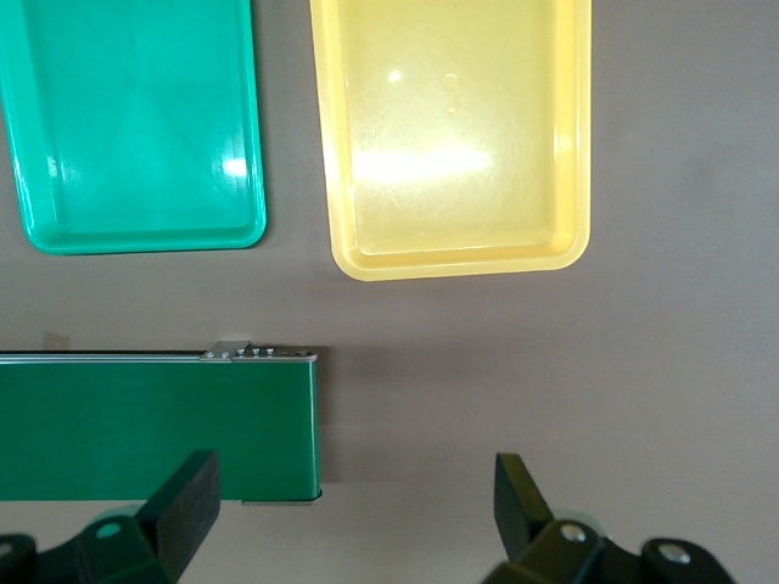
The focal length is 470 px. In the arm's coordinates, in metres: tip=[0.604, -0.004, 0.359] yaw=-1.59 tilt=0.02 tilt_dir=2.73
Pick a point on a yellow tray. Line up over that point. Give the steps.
Yellow tray: at (455, 100)
Going straight down, the gripper lands at: (382, 303)
Gap right in the image ≈ 0.079 m
Gap up in the image ≈ 0.212 m
Image right, in the arm's axes = (cos(yaw), sin(yaw)) = (cos(-1.59), sin(-1.59)) = (-0.019, -1.000)
Image up, in the arm's axes = (-sin(yaw), cos(yaw)) = (1.000, -0.019)
Move = gap right × image right + gap up × image up = 0.079 × (-0.019, -1.000) + 0.212 × (1.000, -0.019) = (0.210, -0.083) m
Target = tip + move = (0.604, -0.004) + (0.210, -0.083) = (0.814, -0.087) m
Distance to move = √(0.210² + (-0.083)²) = 0.226 m
Lined up already (within 0.02 m)? 0.226 ≥ 0.02, so no
